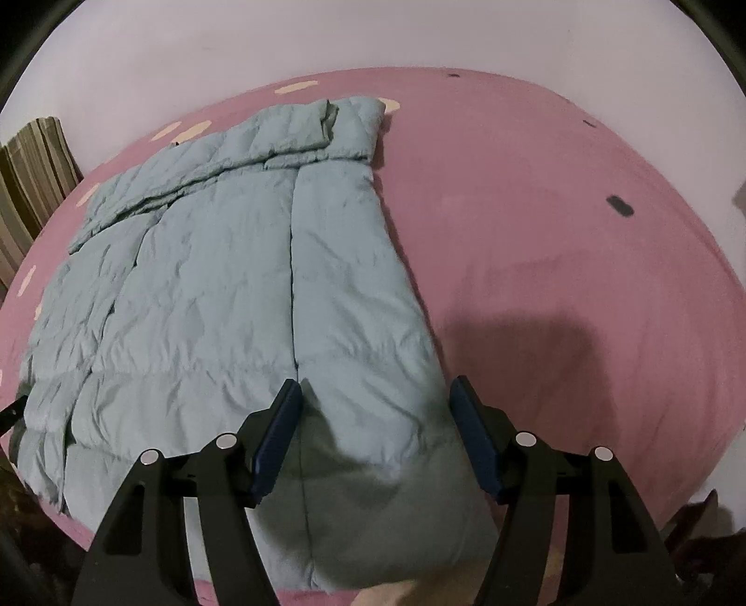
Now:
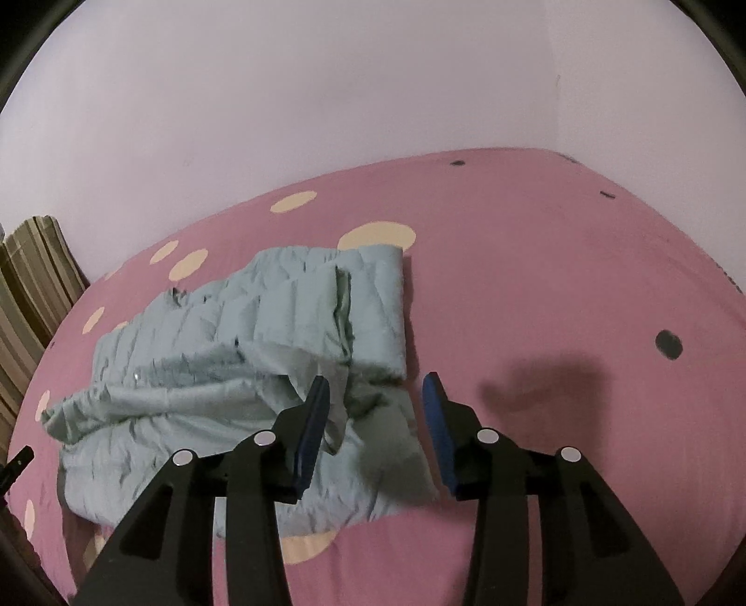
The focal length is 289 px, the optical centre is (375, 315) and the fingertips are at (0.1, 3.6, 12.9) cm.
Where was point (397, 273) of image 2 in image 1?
[377, 111]
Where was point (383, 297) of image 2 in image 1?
[362, 118]
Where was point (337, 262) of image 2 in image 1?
[329, 103]
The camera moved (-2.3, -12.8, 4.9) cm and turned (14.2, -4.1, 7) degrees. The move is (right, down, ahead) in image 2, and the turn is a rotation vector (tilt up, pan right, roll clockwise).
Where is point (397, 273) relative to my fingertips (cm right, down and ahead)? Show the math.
Same point in image 1: (377, 111)
Lens distortion: too large to triangulate
Estimated depth ≈ 29.0 cm
Right of the camera = (x - centre x) * depth / focal length = (397 - 375) * 29.0 / 289 = 2.2 cm
Down from the camera = (y - centre y) * depth / focal length = (273 - 315) * 29.0 / 289 = -4.2 cm
From the fingertips = (right, down, depth) - fingertips = (2.2, -4.2, 29.0) - (0.1, 3.6, 12.9) = (2.1, -7.8, 16.1) cm
If I closed now, would that point be between the fingertips? no
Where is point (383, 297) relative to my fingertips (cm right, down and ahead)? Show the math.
Same point in image 1: (362, 118)
Lens distortion: too large to triangulate
Estimated depth ≈ 26.2 cm
Right of the camera = (x - centre x) * depth / focal length = (383 - 375) * 26.2 / 289 = 0.7 cm
Down from the camera = (y - centre y) * depth / focal length = (297 - 315) * 26.2 / 289 = -1.6 cm
From the fingertips = (right, down, depth) - fingertips = (0.7, -1.6, 26.2) - (0.1, 3.6, 12.9) = (0.6, -5.2, 13.3) cm
If I closed now, would that point be between the fingertips? no
